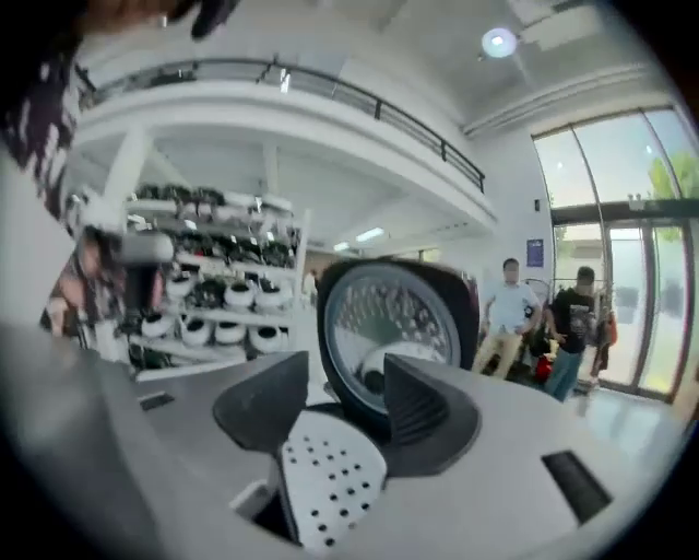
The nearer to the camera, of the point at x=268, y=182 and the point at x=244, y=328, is the point at x=244, y=328.
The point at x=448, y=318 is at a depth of 0.17 m.
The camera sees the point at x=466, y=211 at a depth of 2.14 m.
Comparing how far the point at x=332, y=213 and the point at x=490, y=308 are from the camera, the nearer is the point at x=490, y=308.
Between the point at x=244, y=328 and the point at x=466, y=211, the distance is 3.31 m.
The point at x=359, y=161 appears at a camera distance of 1.54 m.
